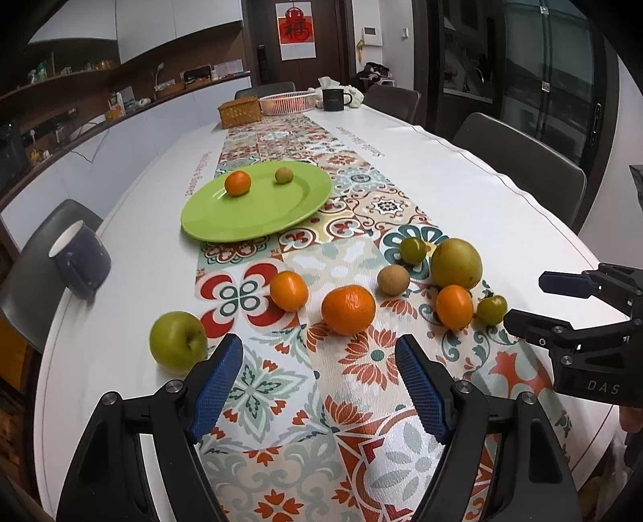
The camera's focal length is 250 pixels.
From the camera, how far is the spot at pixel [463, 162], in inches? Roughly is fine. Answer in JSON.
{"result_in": 17}
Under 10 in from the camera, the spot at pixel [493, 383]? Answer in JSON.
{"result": true}
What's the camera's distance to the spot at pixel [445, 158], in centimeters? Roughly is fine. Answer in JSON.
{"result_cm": 45}
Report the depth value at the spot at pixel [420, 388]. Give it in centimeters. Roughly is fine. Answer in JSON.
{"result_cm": 8}
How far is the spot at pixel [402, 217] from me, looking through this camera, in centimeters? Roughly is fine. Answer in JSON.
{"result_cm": 29}
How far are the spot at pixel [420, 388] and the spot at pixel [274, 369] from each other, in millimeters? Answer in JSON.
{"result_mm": 121}
